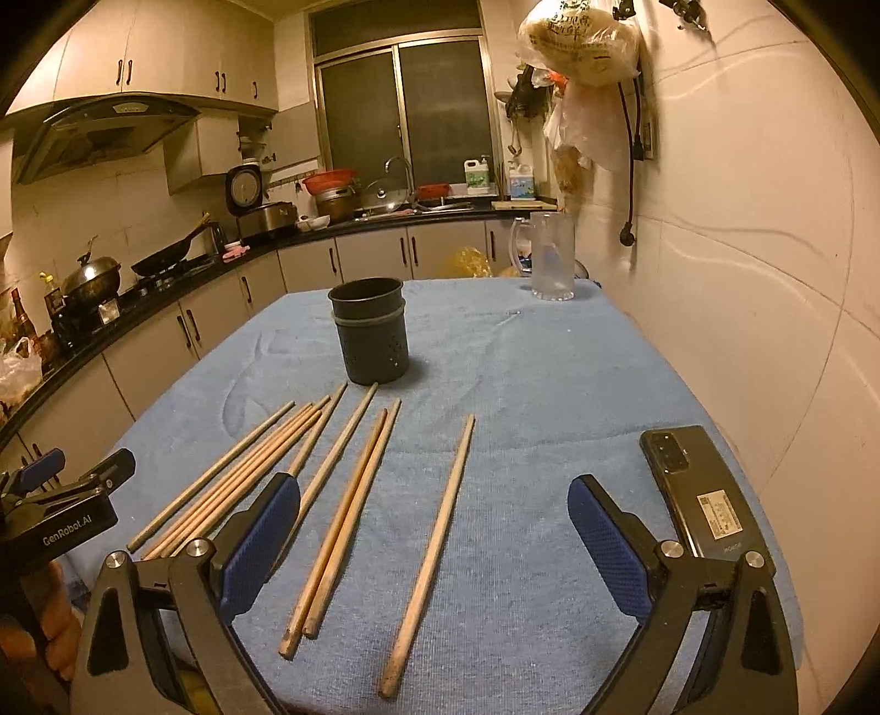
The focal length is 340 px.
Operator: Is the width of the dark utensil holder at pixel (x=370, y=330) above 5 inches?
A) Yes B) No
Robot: B)
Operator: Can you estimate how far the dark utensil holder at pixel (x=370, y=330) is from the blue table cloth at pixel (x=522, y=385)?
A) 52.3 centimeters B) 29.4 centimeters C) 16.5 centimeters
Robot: C)
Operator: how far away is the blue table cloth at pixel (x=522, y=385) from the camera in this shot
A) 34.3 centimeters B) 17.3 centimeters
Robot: A)
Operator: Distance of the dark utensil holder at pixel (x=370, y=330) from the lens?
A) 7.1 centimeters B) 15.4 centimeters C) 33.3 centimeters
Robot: C)
